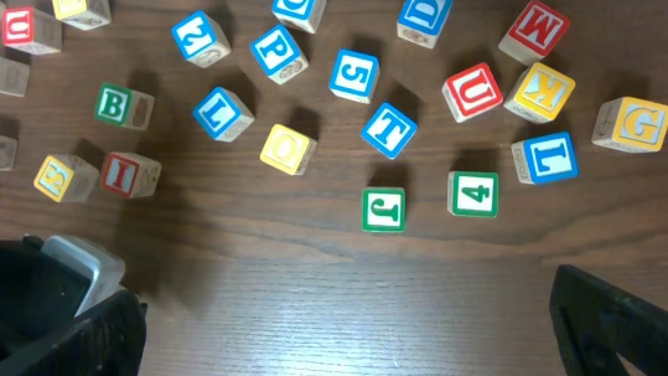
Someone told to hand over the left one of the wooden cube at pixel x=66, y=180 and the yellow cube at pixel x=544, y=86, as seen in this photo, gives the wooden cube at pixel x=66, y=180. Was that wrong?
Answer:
No
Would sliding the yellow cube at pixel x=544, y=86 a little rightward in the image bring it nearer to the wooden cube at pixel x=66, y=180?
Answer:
No
